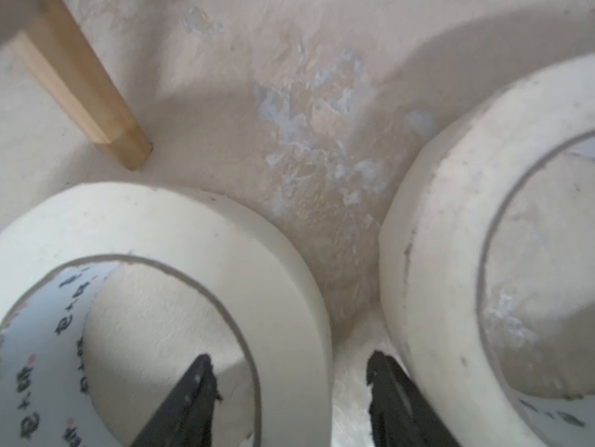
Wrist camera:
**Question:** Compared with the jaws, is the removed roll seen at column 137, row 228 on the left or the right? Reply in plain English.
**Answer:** Measured against the claw, the removed roll seen at column 137, row 228 lies left.

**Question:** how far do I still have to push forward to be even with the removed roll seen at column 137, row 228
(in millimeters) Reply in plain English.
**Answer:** In the gripper's forward direction, the gap from the tips to the removed roll seen at column 137, row 228 measures 12 mm.

